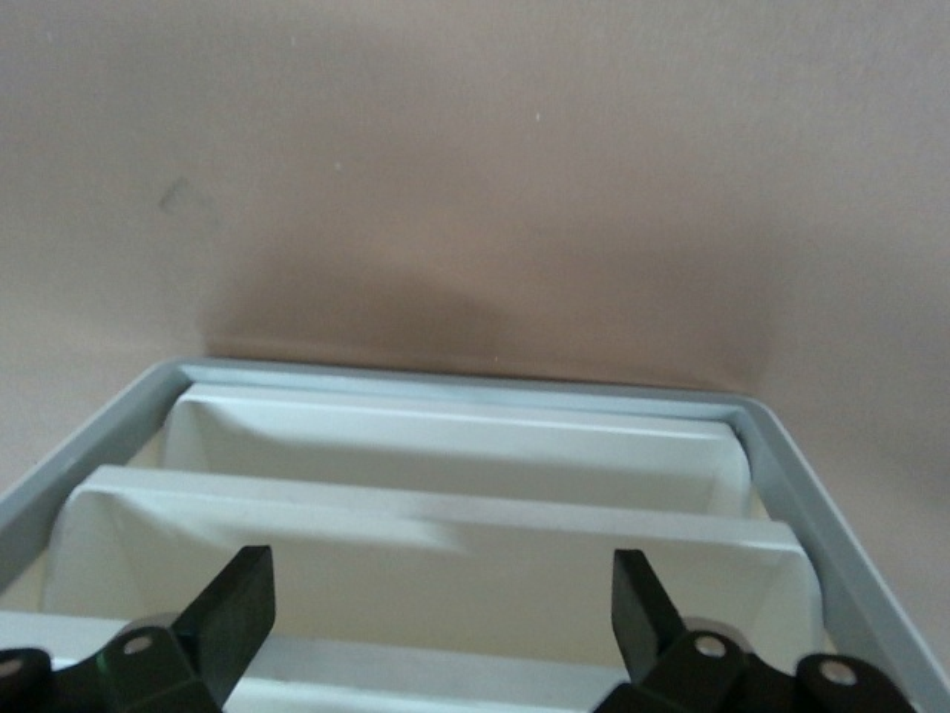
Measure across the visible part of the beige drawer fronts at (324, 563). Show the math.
Physical size: about 25.3 cm
Edges: (51, 541), (820, 604)
Size in the image = sqrt((820 - 51)^2 + (604 - 541)^2) = 772 px
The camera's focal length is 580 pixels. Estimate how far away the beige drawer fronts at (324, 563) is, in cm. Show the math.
Distance from the camera = focal length * physical size / size in the image = 580 * 25.3 / 772 = 19.0 cm
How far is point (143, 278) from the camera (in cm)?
26.4
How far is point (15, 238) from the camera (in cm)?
26.1
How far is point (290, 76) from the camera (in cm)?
21.5
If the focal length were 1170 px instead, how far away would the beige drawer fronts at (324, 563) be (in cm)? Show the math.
Distance from the camera = focal length * physical size / size in the image = 1170 * 25.3 / 772 = 38.3 cm
